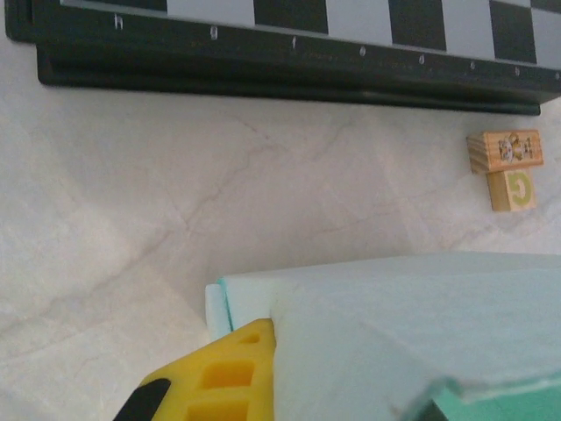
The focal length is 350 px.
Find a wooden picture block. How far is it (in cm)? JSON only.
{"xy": [511, 188], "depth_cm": 24.9}
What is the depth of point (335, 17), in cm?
17.8
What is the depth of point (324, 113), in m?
0.218
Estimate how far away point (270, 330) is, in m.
0.084
